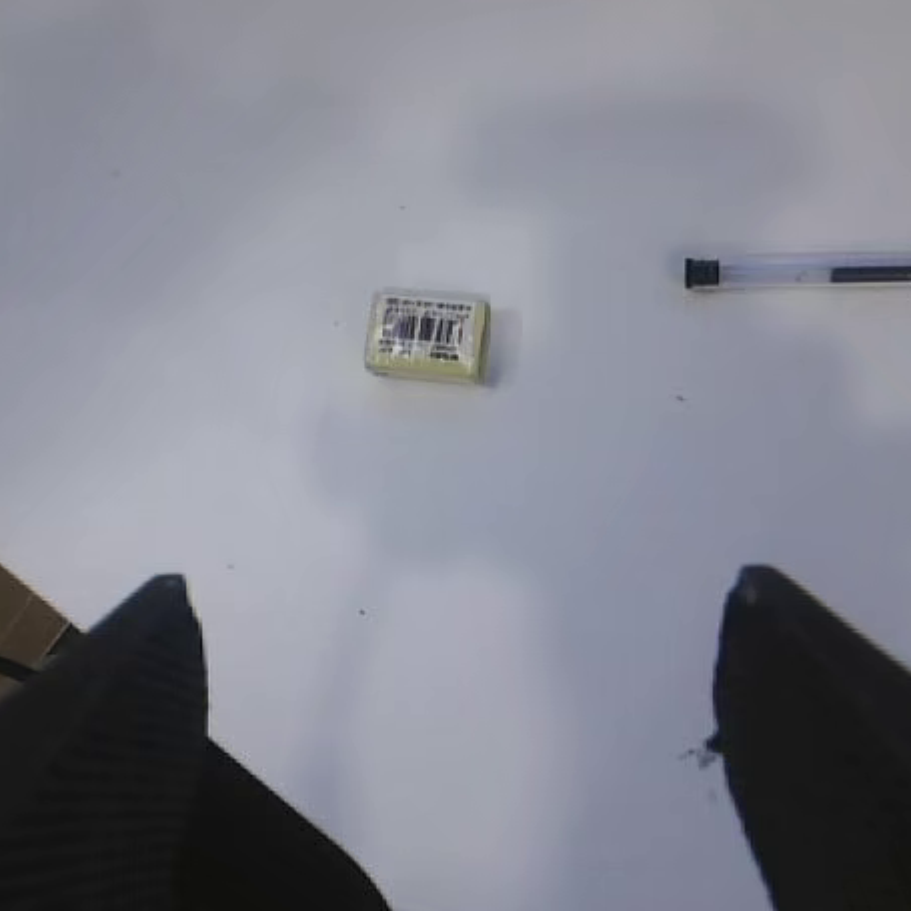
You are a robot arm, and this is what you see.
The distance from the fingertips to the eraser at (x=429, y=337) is 6 in.
